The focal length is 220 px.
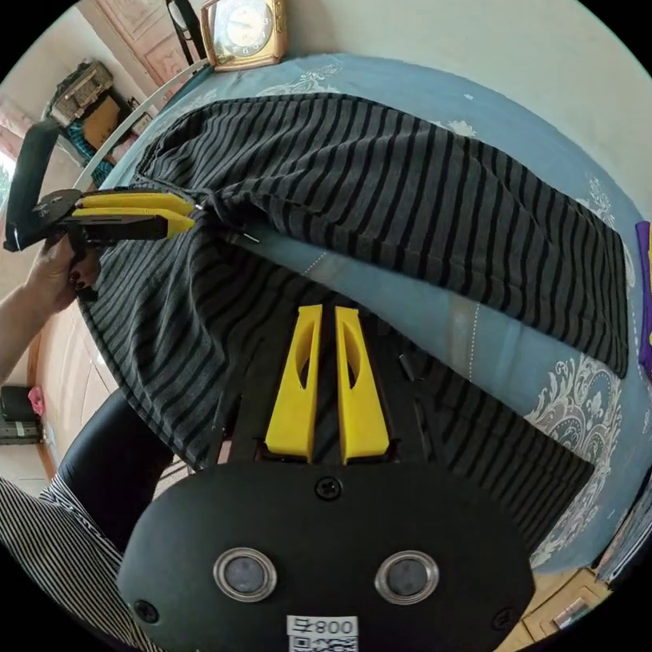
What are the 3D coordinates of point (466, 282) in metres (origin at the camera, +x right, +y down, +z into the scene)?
(0.167, -0.051, 0.231)

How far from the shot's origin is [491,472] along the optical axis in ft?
0.644

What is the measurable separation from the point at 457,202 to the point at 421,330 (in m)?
0.195

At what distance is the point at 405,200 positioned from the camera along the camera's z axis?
0.889ft

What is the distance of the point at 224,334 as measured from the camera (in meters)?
0.260

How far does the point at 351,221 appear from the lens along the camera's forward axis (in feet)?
0.914

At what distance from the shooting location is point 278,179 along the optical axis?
29.2cm

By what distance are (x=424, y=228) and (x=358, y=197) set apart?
4.03 inches

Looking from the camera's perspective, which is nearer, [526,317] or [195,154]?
[526,317]

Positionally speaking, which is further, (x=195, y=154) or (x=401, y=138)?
(x=195, y=154)

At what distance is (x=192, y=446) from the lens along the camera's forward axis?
0.839 feet

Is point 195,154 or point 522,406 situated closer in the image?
point 522,406

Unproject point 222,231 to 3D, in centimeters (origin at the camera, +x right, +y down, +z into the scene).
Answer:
(-15.3, -13.7, 29.1)

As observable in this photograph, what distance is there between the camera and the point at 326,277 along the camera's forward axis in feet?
0.916

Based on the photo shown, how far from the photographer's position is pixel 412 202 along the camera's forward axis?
0.269 m

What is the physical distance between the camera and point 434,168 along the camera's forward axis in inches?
10.23

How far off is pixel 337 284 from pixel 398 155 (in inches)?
8.89

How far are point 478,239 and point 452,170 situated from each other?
11.4cm

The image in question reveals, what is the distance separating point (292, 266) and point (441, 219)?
0.213 m

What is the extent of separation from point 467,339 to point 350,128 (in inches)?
15.33

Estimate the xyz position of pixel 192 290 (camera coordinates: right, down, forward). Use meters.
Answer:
(-0.168, -0.043, 0.252)
